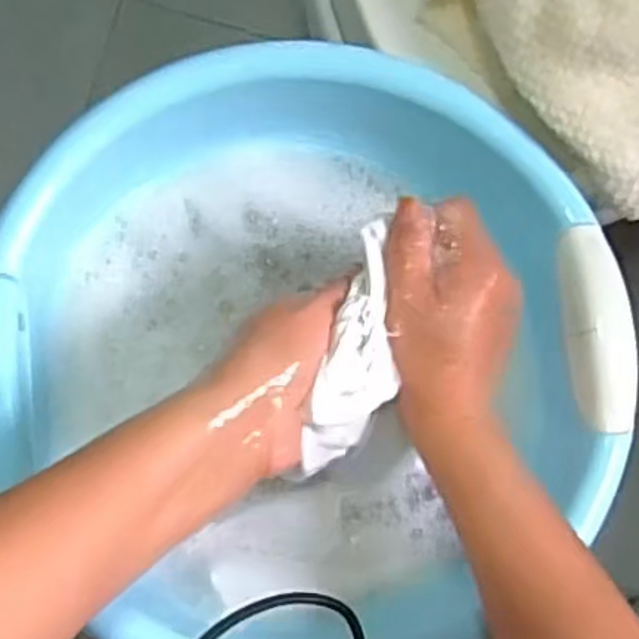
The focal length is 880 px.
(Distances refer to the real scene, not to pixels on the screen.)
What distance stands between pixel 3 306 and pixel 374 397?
198 mm

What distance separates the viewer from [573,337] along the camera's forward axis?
1.599 feet

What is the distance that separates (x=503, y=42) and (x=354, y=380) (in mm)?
209

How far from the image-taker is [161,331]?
0.520 meters

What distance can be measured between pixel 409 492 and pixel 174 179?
23.5 cm

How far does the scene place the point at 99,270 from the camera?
519mm

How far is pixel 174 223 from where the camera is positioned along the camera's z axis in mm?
536

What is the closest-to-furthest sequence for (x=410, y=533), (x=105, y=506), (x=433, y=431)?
(x=105, y=506) < (x=433, y=431) < (x=410, y=533)

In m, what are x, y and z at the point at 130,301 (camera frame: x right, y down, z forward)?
(-0.112, -0.010, 0.521)

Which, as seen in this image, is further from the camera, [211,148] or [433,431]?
[211,148]

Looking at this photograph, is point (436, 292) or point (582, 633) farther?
point (436, 292)

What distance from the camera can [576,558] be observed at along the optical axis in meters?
0.391

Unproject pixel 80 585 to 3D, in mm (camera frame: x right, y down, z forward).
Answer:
(-94, 105, 339)

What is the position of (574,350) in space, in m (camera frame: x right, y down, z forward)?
(0.139, 0.018, 0.488)

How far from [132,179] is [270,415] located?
215 millimetres

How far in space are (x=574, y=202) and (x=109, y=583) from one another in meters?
0.322

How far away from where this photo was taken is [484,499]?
0.413m

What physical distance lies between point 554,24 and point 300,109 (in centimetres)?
15.4

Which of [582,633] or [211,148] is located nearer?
[582,633]

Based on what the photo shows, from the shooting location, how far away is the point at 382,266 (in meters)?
0.435

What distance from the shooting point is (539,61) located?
48.0 cm

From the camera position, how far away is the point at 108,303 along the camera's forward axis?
1.696 ft

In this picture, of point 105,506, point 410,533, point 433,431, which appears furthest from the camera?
point 410,533
